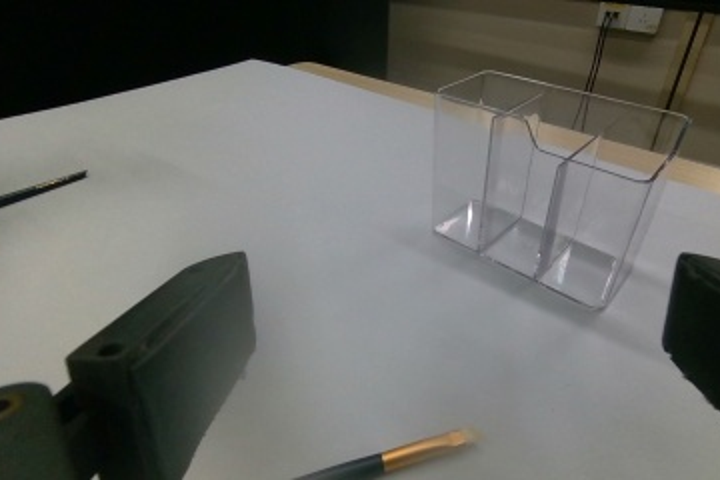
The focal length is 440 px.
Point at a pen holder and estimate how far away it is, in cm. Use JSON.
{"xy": [599, 137], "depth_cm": 25.3}
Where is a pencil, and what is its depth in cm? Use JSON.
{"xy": [39, 191], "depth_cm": 35.1}
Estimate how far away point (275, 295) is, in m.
0.258
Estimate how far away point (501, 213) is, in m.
0.261
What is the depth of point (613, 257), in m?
0.226
